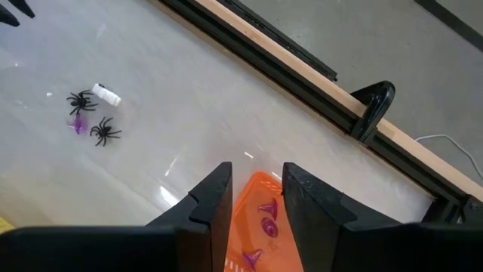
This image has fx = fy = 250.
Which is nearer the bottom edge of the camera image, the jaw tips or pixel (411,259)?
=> pixel (411,259)
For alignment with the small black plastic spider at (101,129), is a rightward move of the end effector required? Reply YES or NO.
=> NO
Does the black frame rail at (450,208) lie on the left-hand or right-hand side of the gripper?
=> right
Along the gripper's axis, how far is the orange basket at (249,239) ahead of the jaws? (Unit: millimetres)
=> 123 mm
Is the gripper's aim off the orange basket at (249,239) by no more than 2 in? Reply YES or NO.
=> NO
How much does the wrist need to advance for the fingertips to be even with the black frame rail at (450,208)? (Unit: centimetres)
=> 13.9 cm
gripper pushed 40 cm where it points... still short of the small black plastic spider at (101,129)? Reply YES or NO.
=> NO
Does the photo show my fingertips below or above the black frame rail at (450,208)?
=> above
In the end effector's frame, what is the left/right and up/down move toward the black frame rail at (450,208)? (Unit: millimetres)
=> 234 mm to the right, then 124 mm down
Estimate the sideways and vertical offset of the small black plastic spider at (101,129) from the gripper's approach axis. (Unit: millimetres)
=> 169 mm to the left, then 37 mm down
